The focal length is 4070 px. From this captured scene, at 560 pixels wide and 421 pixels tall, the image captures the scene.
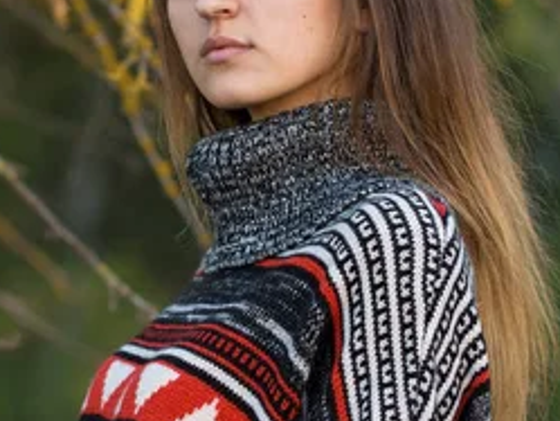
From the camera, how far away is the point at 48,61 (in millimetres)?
15081

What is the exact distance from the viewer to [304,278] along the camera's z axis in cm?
324

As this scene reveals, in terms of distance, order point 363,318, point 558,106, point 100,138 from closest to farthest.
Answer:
point 363,318 < point 100,138 < point 558,106

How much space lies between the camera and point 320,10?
351 centimetres

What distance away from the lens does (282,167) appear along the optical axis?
3.51 m

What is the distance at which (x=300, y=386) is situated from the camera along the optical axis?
3223 mm

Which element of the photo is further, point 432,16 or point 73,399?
point 73,399

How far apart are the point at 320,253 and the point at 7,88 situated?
40.6ft

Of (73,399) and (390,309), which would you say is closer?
(390,309)

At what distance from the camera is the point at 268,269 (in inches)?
131

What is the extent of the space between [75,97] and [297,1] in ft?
44.4

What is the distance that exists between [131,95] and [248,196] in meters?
1.24

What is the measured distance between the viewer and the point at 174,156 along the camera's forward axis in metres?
4.16

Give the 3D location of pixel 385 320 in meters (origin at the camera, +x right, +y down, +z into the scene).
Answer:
(0.08, 0.09, 3.20)

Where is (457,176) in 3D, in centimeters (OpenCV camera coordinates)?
(15, -3, 353)

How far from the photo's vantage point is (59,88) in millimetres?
16463

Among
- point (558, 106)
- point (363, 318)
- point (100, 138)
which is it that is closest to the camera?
point (363, 318)

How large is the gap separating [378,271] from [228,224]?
41 centimetres

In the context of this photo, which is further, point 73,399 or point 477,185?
point 73,399

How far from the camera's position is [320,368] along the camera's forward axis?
127 inches

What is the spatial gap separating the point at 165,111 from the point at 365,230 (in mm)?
949

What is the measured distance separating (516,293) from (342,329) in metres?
0.40

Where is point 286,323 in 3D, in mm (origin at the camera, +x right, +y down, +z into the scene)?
(5, 89, 3223)
